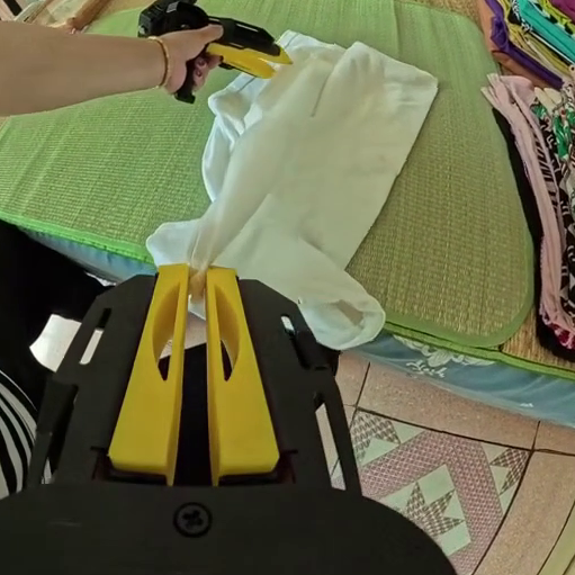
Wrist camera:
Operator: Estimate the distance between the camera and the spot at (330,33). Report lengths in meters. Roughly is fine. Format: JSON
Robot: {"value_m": 0.50}
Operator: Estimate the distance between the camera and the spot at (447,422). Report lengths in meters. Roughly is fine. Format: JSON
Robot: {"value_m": 0.83}
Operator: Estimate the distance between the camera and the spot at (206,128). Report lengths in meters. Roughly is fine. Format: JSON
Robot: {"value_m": 0.46}
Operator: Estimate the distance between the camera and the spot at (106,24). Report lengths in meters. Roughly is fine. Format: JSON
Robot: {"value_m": 0.60}
